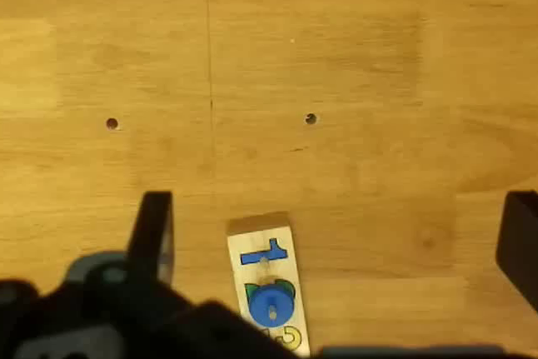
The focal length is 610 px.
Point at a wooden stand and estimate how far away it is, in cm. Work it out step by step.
Pixel: (246, 274)
Edge pixels: (236, 292), (300, 282)
Size in pixels = √((300 - 236)² + (292 - 282)²) = 65 px
Real size ≈ 5.6 cm
Depth = focal length × real size / size in pixels = 610 × 5.6 / 65 = 52.6 cm
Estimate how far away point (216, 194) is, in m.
0.508
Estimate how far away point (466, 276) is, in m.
0.527
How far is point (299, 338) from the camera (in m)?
0.529
